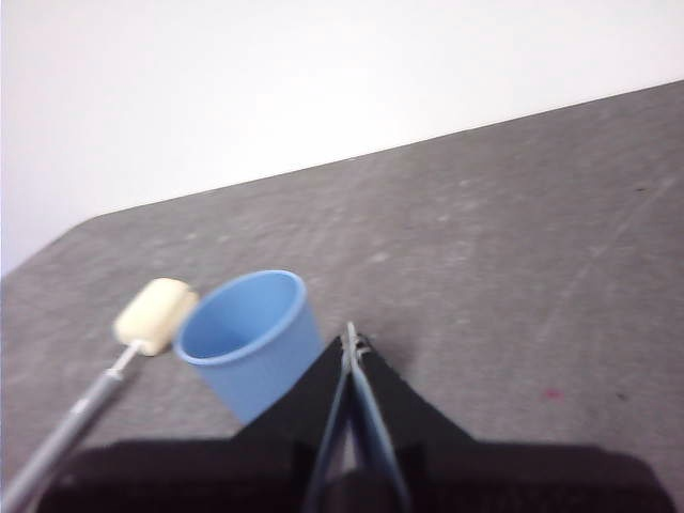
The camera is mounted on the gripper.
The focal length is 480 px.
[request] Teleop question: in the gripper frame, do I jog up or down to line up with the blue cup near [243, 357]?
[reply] Down
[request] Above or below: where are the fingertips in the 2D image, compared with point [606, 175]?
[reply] Below
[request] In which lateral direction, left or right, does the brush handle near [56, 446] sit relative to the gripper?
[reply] Left
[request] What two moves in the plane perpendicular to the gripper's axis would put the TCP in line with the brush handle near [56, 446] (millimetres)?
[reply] Left: 237 millimetres; down: 212 millimetres
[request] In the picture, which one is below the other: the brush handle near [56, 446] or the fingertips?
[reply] The brush handle near [56, 446]
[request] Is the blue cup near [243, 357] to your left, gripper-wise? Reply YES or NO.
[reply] YES
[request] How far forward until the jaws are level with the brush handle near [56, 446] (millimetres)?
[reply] 192 millimetres
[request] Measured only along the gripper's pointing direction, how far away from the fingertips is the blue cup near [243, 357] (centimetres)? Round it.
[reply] 10 centimetres
